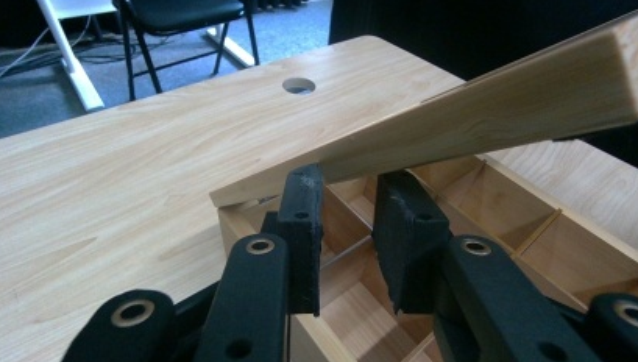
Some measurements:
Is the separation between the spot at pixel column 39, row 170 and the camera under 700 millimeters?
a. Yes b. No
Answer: a
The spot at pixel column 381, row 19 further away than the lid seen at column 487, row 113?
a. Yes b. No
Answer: a
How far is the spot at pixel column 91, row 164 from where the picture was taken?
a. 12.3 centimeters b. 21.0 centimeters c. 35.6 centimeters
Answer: c
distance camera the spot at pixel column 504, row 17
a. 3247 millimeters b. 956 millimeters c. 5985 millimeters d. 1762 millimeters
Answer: b
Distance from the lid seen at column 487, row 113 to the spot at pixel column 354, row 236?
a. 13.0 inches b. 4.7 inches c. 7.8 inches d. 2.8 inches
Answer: c
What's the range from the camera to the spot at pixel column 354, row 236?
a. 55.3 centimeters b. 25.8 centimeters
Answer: b
